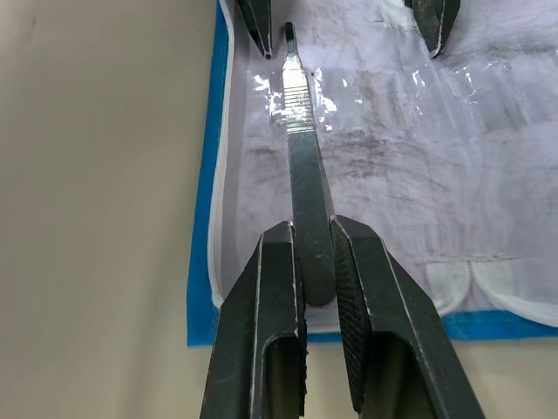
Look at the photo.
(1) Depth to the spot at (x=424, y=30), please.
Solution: around 148 millimetres
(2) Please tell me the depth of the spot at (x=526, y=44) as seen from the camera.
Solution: around 138 millimetres
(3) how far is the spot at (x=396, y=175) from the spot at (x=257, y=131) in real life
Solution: around 51 millimetres
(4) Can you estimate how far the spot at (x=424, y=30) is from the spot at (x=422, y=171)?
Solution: around 72 millimetres
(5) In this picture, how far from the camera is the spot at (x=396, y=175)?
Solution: around 116 millimetres
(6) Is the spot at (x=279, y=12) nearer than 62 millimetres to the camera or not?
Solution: no
